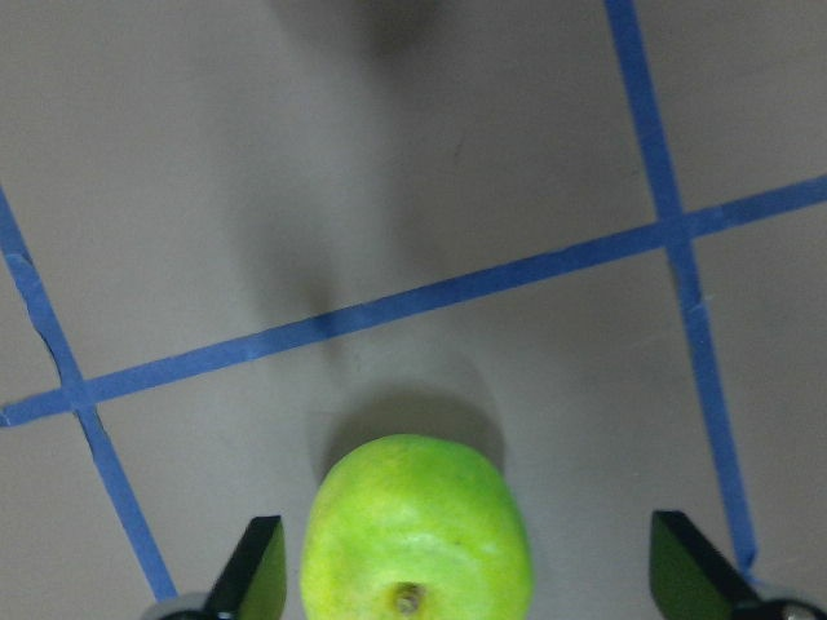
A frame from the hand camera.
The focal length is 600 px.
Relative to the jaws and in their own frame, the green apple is 0.012 m left, 0.013 m down and 0.020 m forward.
